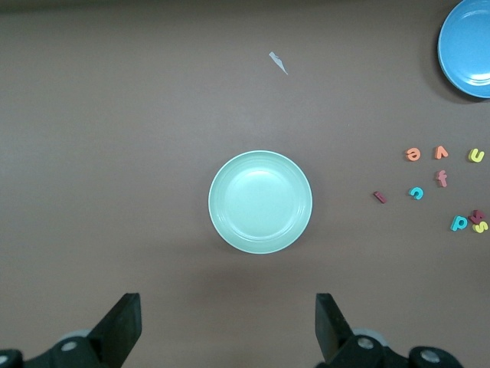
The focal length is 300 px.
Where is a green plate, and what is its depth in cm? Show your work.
Position in the image: (261, 202)
Edges: (208, 202), (311, 202)
Span in pixels = 311 - 208 = 103 px
Actual span ≈ 19.7 cm
Distance from the camera = focal length · actual span / span in pixels = 300 · 19.7 / 103 = 57.4 cm
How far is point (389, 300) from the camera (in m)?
0.60
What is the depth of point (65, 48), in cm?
57.0
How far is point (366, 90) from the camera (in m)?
0.58
